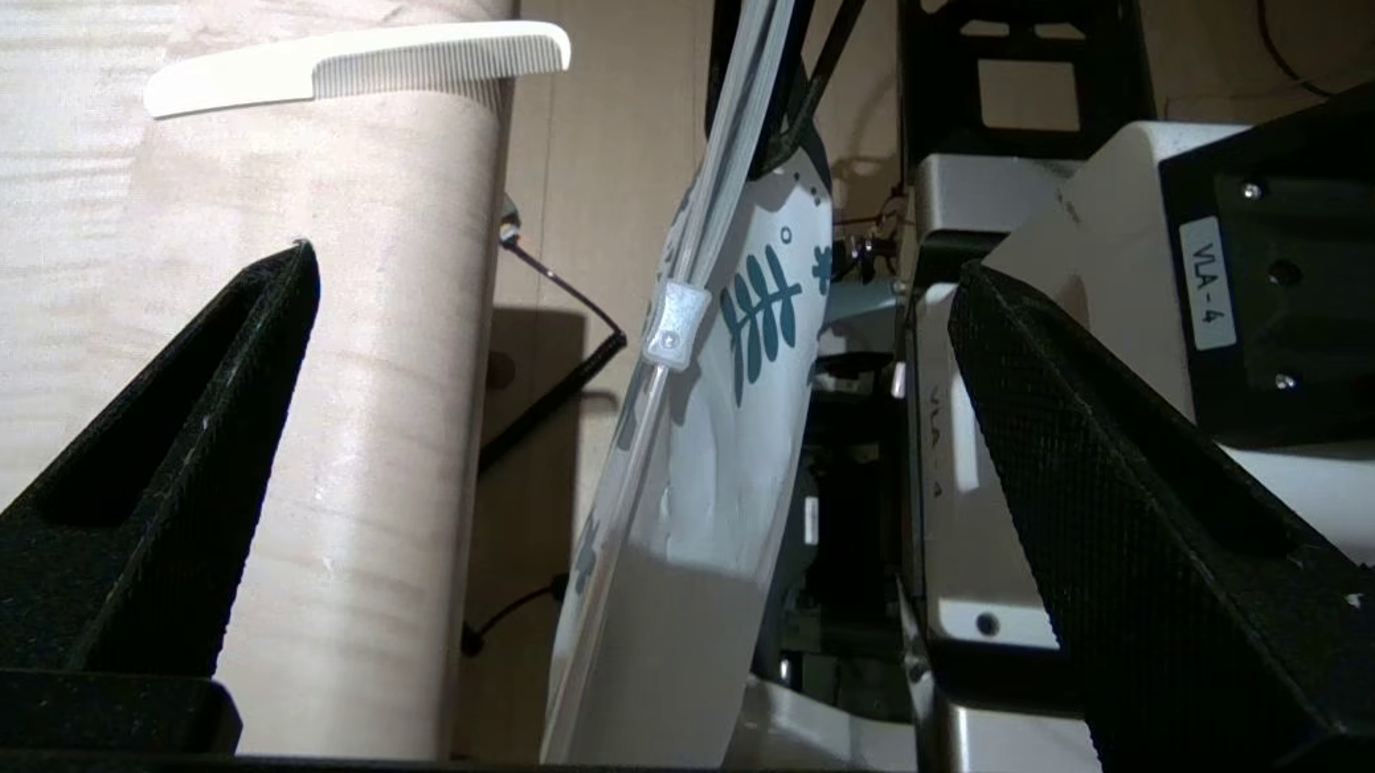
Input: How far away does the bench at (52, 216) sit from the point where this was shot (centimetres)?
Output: 32.1 centimetres
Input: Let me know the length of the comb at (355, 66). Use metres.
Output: 0.170 metres
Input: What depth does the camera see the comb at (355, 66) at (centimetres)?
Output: 34.0 centimetres
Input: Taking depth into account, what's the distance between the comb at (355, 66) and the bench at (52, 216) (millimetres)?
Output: 127 millimetres
